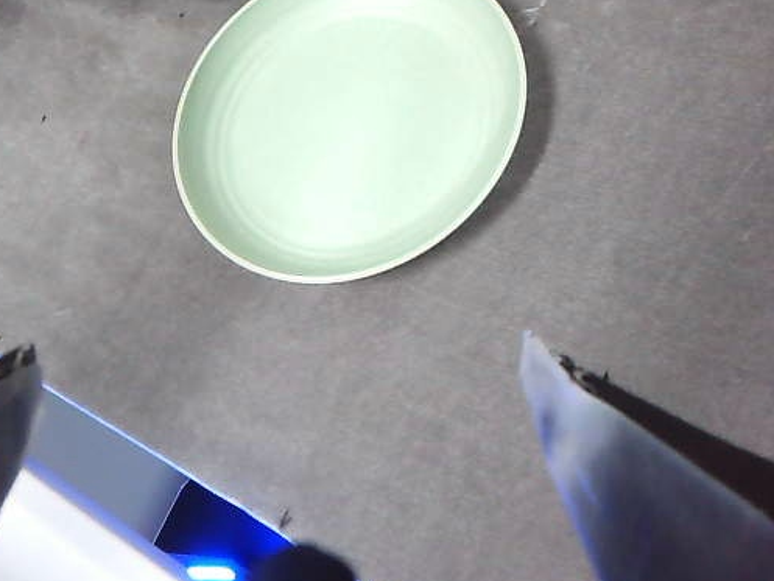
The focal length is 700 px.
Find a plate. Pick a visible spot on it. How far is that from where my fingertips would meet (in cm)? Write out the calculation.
Where the fingertips would meet: at (289, 363), depth ≈ 13.4 cm
Plate: at (351, 114), depth ≈ 39.4 cm
Ahead = object depth − fingertip depth = 39.4 − 13.4 = 26.0 cm
Right of the fingertips ≈ 3.5 cm
Down from the fingertips ≈ -9.0 cm
Total distance = √(ahead² + right² + down²) = √(26.0² + 3.5² + (-9.0)²) = 27.7 cm
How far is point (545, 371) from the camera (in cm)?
12.5
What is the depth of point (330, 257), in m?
0.370
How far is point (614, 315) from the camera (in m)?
0.317
